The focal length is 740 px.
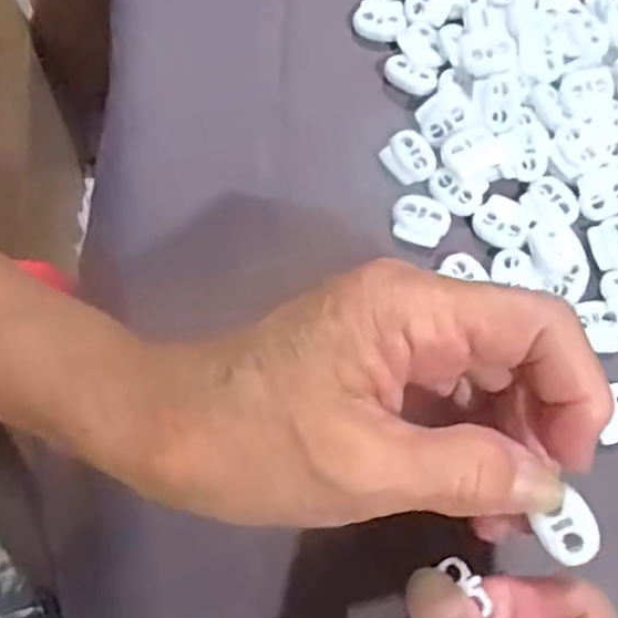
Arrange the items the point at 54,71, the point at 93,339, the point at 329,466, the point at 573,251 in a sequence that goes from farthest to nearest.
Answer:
the point at 54,71 → the point at 573,251 → the point at 93,339 → the point at 329,466

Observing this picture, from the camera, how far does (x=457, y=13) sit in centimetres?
30.9

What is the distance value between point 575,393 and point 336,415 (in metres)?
0.059

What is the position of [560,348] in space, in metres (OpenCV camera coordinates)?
(0.062, 0.010, 0.177)

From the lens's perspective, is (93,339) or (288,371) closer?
(288,371)

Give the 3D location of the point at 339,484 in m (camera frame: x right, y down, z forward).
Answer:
(0.007, 0.041, 0.170)

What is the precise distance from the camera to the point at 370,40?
0.316 metres

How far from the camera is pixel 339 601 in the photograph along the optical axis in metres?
0.250

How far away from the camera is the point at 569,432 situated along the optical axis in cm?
18.2

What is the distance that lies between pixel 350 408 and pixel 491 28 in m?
0.190

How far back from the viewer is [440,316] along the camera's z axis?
0.592 feet

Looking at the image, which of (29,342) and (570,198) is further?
(570,198)

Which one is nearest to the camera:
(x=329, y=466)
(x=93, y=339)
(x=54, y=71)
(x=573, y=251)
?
(x=329, y=466)

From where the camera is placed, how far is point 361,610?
0.815 feet

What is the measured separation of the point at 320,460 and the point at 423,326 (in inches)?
1.62

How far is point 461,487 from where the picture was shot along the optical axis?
17.0 cm

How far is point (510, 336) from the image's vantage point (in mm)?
179

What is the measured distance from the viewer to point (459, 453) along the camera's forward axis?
173mm

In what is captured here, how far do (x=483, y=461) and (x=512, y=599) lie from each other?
55mm

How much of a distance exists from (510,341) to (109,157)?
225 mm

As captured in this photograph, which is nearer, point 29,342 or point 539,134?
point 29,342

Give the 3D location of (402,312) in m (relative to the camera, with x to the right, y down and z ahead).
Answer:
(0.023, 0.001, 0.179)
